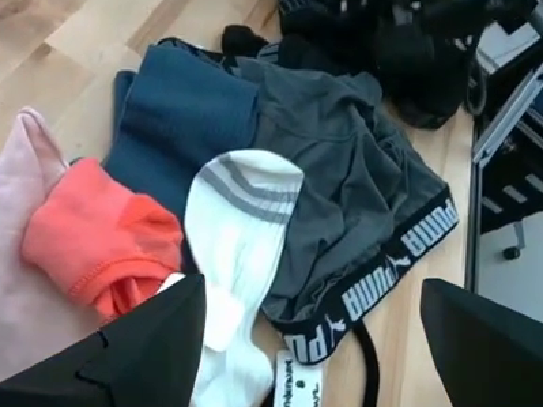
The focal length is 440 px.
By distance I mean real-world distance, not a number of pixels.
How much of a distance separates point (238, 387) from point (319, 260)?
0.412ft

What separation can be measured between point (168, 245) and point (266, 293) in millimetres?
89

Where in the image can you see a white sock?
[237, 241]

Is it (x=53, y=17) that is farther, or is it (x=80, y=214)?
(x=53, y=17)

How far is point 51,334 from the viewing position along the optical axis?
263 mm

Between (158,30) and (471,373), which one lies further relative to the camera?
(158,30)

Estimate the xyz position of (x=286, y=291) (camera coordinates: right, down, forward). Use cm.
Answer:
(1.1, 6.7, 33.3)

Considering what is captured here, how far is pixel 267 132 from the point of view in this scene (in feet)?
1.193

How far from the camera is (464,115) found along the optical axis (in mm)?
649

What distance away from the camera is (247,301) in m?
0.305

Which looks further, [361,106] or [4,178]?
[361,106]

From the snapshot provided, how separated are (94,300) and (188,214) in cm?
8.9

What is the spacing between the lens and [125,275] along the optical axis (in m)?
0.244

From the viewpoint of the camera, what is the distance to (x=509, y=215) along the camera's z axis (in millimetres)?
781

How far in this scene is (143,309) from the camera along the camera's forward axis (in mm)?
84

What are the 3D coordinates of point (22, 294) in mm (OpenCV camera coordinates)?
(-148, 54, 260)

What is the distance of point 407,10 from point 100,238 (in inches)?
13.87

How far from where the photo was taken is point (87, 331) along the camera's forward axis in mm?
267
